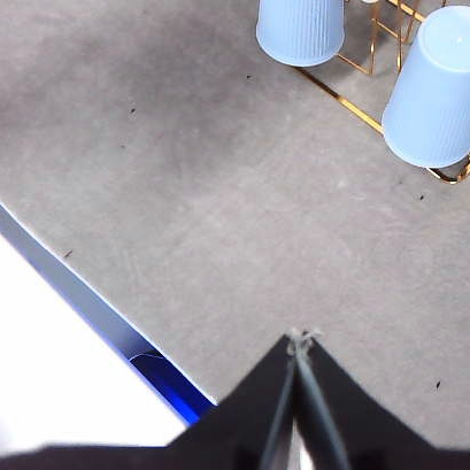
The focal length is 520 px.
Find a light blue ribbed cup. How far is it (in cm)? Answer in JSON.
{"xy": [434, 110], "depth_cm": 37.6}
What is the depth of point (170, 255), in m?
0.470
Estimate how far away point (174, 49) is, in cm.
54.3
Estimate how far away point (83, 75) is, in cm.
53.8
